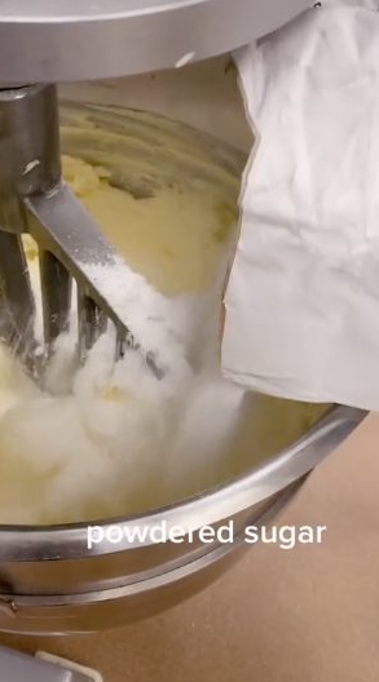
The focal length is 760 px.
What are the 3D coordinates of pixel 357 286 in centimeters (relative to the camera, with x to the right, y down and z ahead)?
(9, -3, 42)

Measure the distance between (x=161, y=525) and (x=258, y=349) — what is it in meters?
0.12

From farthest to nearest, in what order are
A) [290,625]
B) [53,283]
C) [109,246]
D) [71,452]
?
1. [290,625]
2. [71,452]
3. [53,283]
4. [109,246]

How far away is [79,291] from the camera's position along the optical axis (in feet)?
1.86

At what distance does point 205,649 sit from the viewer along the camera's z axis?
3.18 feet

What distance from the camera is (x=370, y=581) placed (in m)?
1.03

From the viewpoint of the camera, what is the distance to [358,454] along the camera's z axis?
1.14m

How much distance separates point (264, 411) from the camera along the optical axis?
72 centimetres

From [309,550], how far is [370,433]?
219 millimetres

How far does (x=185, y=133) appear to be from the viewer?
2.51 ft

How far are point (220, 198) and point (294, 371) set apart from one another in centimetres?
42

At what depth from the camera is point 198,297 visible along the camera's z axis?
2.43ft

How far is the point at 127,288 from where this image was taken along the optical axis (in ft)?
1.82

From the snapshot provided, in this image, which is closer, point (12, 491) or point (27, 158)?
point (27, 158)

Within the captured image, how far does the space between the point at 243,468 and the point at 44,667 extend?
1.26 feet

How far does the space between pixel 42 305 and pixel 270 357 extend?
0.89 feet

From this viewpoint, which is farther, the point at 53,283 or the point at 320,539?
the point at 320,539

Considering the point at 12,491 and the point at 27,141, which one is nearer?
the point at 27,141

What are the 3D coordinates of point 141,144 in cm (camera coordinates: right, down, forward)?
(-5, -22, 85)

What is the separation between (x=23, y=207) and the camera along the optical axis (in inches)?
19.0

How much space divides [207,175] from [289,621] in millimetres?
591

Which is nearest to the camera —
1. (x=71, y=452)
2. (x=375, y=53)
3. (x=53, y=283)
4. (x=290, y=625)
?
(x=375, y=53)

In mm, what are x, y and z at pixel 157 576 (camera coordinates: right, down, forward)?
(-26, 186, 588)
